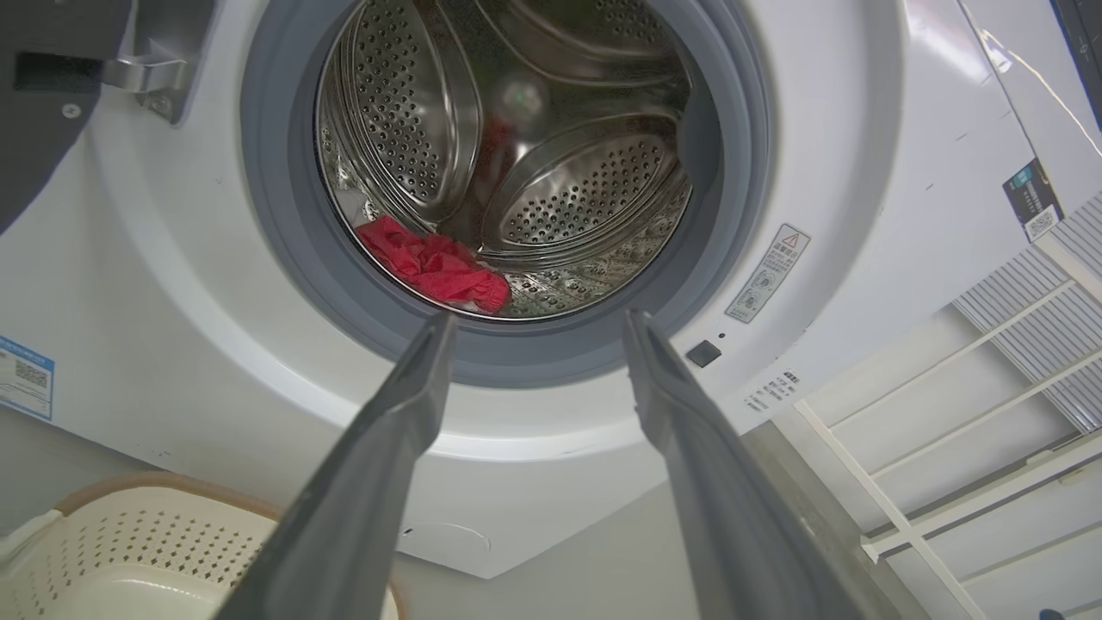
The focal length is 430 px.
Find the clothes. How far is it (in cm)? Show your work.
Pixel: (430, 266)
Edge pixels: (362, 225), (506, 303)
Size in pixels = sqrt((506 - 362)**2 + (303 - 225)**2) = 164 px
Real size ~ 17.4 cm
Depth = focal length * real size / size in pixels = 430 * 17.4 / 164 = 45.6 cm
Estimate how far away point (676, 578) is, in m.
0.84
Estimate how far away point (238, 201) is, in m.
0.28
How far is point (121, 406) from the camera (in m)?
0.37
